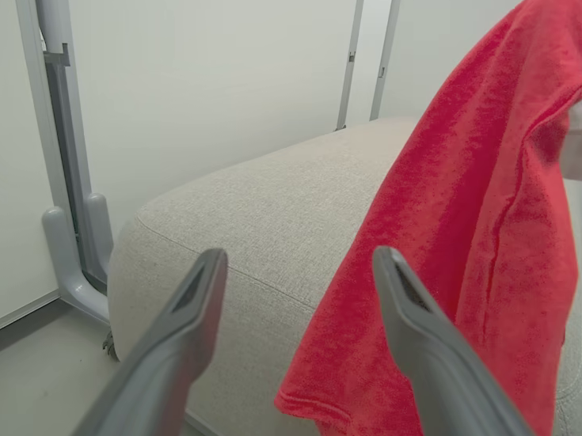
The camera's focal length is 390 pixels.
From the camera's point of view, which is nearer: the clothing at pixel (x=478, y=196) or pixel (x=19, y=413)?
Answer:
the clothing at pixel (x=478, y=196)
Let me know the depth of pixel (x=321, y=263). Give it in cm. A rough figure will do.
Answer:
about 39 centimeters
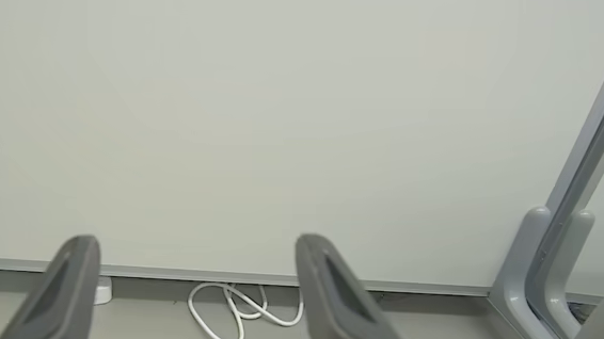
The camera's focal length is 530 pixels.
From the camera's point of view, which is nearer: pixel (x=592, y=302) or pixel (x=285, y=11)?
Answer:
pixel (x=285, y=11)
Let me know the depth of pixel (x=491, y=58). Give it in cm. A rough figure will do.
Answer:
about 77 centimeters
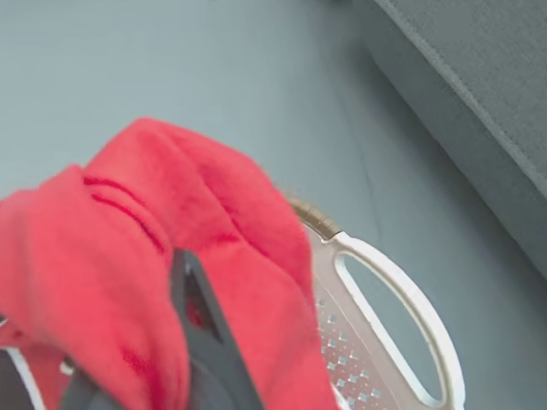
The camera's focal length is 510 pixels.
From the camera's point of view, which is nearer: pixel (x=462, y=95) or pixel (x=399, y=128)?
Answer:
pixel (x=462, y=95)
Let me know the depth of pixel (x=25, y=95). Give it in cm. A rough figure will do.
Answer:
about 49 centimeters
